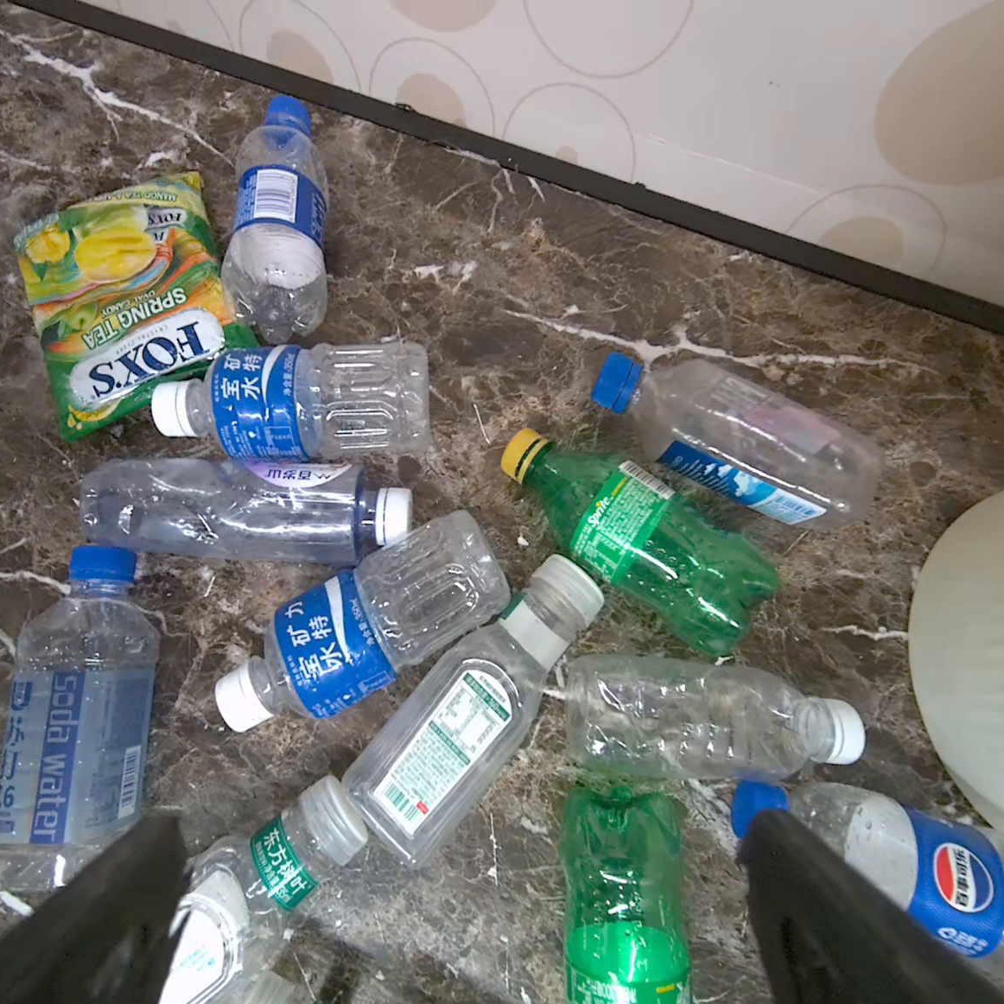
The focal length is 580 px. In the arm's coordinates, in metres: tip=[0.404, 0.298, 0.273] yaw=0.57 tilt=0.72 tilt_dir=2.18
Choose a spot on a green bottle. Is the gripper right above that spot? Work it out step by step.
Green bottle: pixel (624, 524)
Where the gripper would land: (474, 731)
Error right in the image ~ 0.080 m
Error up in the image ~ 0.097 m
Image right, in the arm's axes = (cos(yaw), sin(yaw)) = (cos(0.57), sin(0.57)) = (0.842, 0.540)
Image up, in the arm's axes = (-sin(yaw), cos(yaw)) = (-0.540, 0.842)
Move = error right * image right + error up * image up = 0.080 * (0.842, 0.540) + 0.097 * (-0.540, 0.842) = (0.015, 0.125) m
Goal = tip + move = (0.404, 0.298) + (0.015, 0.125) = (0.419, 0.423) m
Distance to move = sqrt(0.015**2 + 0.125**2) = 0.126 m
Lined up (within 0.02 m)? 0.126 >= 0.02, so no
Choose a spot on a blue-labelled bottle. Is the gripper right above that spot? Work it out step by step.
Blue-labelled bottle: pixel (773, 455)
Where the gripper would land: (474, 731)
Error right in the image ~ 0.169 m
Error up in the image ~ 0.135 m
Image right, in the arm's axes = (cos(yaw), sin(yaw)) = (cos(0.57), sin(0.57)) = (0.842, 0.540)
Image up, in the arm's axes = (-sin(yaw), cos(yaw)) = (-0.540, 0.842)
Move = error right * image right + error up * image up = 0.169 * (0.842, 0.540) + 0.135 * (-0.540, 0.842) = (0.069, 0.205) m
Goal = tip + move = (0.404, 0.298) + (0.069, 0.205) = (0.473, 0.503) m
Distance to move = sqrt(0.069**2 + 0.205**2) = 0.216 m
Lined up (within 0.02 m)? 0.216 >= 0.02, so no
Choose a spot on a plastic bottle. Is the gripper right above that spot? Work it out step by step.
Plastic bottle: pixel (359, 628)
Where the gripper would land: (474, 731)
Error right in the image ~ -0.058 m
Error up in the image ~ 0.047 m
Image right, in the arm's axes = (cos(yaw), sin(yaw)) = (cos(0.57), sin(0.57)) = (0.842, 0.540)
Image up, in the arm's axes = (-sin(yaw), cos(yaw)) = (-0.540, 0.842)
Move = error right * image right + error up * image up = -0.058 * (0.842, 0.540) + 0.047 * (-0.540, 0.842) = (-0.074, 0.008) m
Goal = tip + move = (0.404, 0.298) + (-0.074, 0.008) = (0.330, 0.306) m
Distance to move = sqrt((-0.074)**2 + 0.008**2) = 0.074 m
Lined up (within 0.02 m)? 0.074 >= 0.02, so no
